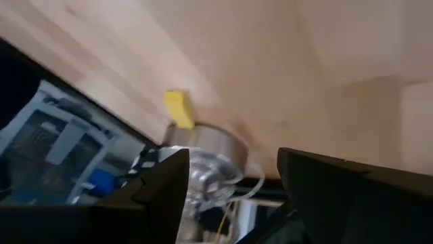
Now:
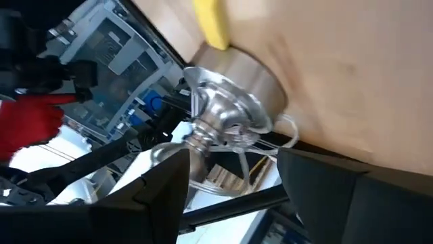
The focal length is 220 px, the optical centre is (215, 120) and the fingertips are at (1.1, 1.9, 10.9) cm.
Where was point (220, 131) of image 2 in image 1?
[204, 191]
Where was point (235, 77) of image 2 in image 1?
[204, 145]
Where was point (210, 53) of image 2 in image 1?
[179, 133]
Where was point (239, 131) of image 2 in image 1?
[217, 186]
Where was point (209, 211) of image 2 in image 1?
out of view
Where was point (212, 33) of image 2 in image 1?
[181, 119]
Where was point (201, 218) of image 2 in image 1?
out of view
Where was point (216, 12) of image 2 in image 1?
[185, 105]
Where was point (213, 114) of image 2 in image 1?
[194, 179]
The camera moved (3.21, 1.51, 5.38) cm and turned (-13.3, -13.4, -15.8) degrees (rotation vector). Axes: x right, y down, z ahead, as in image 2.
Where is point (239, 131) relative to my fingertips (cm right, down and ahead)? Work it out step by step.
In image 1: (217, 186)
Lens distortion: small
With the camera's turn undone = (217, 186) rotated by (13.3, 13.4, 15.8) degrees = (257, 139)
Shift in x = 257 - 239 = 18 px
Pixels from centre = 257 - 215 = 42 px
Depth = (focal length × move right - pixels from centre × move ahead) / shift = (220 × 3.21 - 42 × 5.38) / 18 = (706.2 - 225.96) / 18 = 480.24 / 18 = 26.7 cm
Right of the camera = (x - centre x) × depth / focal length = (239 - 215) × 26.7 / 220 = 2.9 cm
Down from the camera = (y - centre y) × depth / focal length = (131 - 120) × 26.7 / 220 = 1.3 cm
Offset = (right, down, depth) - fingertips = (2.9, 1.3, 26.7) - (1.1, 1.9, 10.9) = (1.8, -0.6, 15.8) cm
Would the fingertips close on that exact spot? no
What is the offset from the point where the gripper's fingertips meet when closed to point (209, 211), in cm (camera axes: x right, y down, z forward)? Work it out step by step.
In image 1: out of view, so can't triangulate
Depth ≈ 31.6 cm
Right of the camera = (x - centre x) × depth / focal length = (209 - 215) × 31.6 / 220 = -0.9 cm
Down from the camera = (y - centre y) × depth / focal length = (211 - 120) × 31.6 / 220 = 13.1 cm
Offset = (right, down, depth) - fingertips = (-0.9, 13.1, 31.6) - (1.1, 1.9, 10.9) = (-2.0, 11.2, 20.7) cm
Would the fingertips close on that exact spot? no
